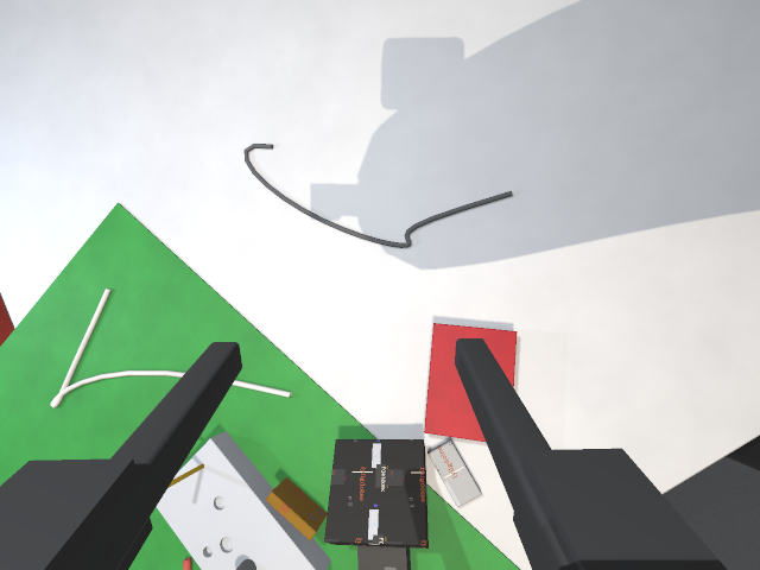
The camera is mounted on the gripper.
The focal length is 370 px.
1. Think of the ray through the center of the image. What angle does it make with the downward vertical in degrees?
12
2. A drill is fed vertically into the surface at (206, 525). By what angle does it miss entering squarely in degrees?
0
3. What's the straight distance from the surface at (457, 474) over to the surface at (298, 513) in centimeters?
15.0
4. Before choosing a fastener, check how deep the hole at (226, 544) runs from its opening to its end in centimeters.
0.4
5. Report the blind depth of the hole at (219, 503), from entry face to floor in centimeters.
0.4
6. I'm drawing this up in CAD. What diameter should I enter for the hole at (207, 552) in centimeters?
1.0
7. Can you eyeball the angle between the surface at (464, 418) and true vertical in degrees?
90
